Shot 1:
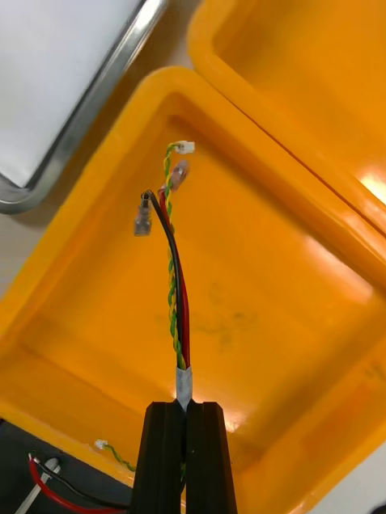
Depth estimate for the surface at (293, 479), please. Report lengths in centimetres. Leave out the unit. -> 32.2
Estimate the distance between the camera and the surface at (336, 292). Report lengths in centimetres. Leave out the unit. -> 31.6
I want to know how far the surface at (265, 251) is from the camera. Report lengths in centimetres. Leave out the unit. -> 30.0
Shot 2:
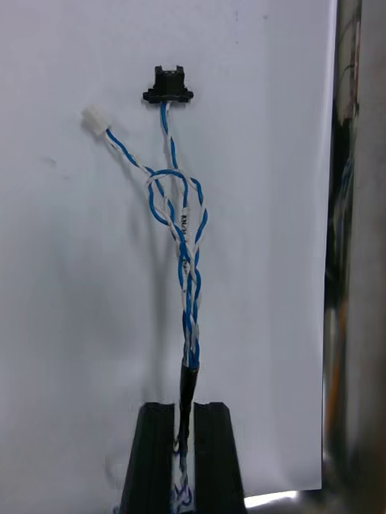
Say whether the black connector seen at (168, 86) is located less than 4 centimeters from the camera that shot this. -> no
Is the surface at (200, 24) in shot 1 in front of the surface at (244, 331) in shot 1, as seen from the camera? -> yes
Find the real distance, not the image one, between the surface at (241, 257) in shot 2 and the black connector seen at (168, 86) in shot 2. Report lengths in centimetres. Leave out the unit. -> 6.4
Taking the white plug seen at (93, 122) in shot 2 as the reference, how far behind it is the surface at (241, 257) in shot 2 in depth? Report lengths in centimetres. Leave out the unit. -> 2.2
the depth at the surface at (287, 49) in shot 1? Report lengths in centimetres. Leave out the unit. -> 25.3
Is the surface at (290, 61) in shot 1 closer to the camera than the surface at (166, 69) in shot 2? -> no
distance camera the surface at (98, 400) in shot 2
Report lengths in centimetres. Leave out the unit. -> 12.4
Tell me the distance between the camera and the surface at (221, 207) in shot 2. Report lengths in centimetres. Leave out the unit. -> 11.6
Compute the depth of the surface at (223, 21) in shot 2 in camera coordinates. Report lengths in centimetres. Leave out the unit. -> 10.1
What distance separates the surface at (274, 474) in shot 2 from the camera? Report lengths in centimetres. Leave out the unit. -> 15.3
